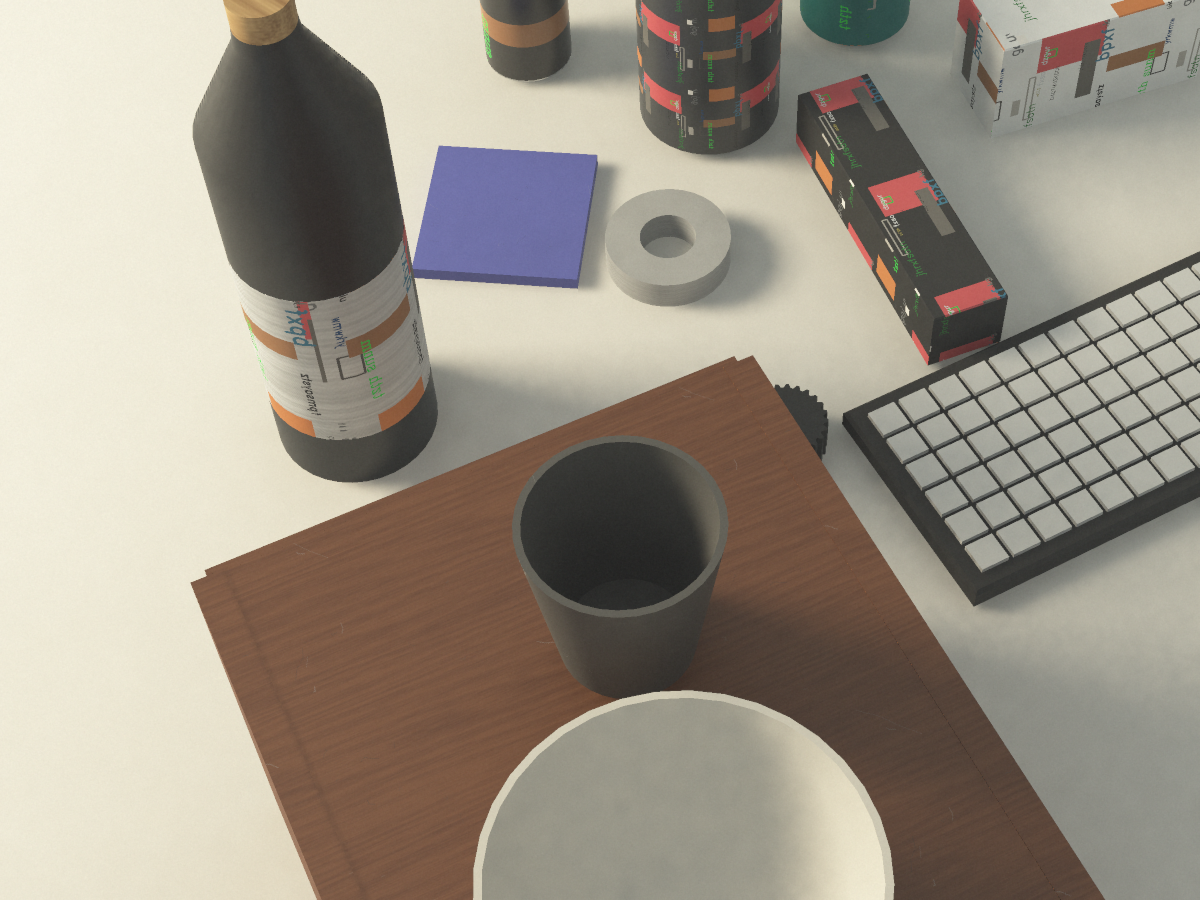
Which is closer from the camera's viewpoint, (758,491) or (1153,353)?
(758,491)

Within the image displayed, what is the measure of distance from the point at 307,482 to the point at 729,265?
0.890 ft

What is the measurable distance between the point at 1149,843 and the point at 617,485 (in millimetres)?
359

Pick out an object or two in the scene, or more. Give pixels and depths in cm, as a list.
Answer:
- box [900,220]: 117.2 cm
- cup [622,556]: 84.2 cm

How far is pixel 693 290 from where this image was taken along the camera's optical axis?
3.904ft

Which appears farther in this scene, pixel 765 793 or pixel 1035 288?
pixel 1035 288

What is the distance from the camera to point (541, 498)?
793mm

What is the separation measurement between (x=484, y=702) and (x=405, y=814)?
2.16 inches

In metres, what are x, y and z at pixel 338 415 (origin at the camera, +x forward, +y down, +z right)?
(1.088, -0.018, -0.134)

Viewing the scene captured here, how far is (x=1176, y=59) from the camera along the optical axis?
125.9cm

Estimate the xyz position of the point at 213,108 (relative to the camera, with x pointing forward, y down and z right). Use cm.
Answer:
(94.7, -15.3, -17.3)

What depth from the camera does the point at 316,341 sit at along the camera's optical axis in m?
1.037

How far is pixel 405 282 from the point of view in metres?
1.050

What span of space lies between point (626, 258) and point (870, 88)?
7.03 inches

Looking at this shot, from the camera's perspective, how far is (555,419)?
45.53 inches

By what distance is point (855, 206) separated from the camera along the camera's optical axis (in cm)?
119.6

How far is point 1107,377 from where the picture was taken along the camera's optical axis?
1.135 metres

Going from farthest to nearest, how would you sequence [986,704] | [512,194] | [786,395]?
[512,194], [786,395], [986,704]
